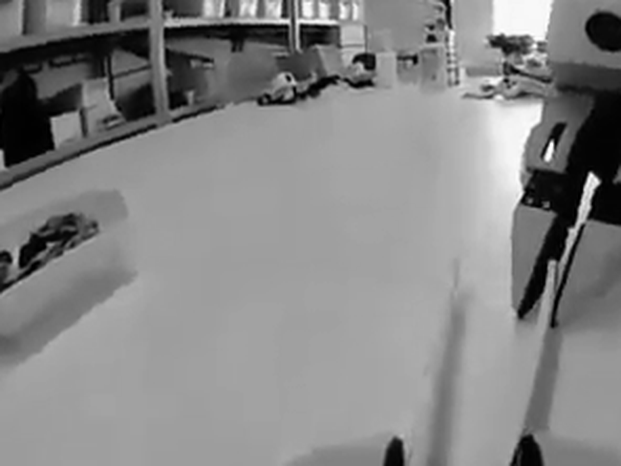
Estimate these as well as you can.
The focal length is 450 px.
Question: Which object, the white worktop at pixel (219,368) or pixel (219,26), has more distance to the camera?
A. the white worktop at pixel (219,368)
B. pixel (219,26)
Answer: B

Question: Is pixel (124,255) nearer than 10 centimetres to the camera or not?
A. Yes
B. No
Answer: B

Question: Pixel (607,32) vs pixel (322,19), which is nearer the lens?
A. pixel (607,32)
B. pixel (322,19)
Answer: A

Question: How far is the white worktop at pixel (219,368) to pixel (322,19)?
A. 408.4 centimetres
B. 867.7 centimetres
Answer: A

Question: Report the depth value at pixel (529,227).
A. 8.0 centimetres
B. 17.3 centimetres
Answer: B

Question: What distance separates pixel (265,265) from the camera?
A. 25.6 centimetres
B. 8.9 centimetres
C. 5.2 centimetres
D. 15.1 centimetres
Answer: A

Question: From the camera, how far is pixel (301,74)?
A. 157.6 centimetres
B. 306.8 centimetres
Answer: B

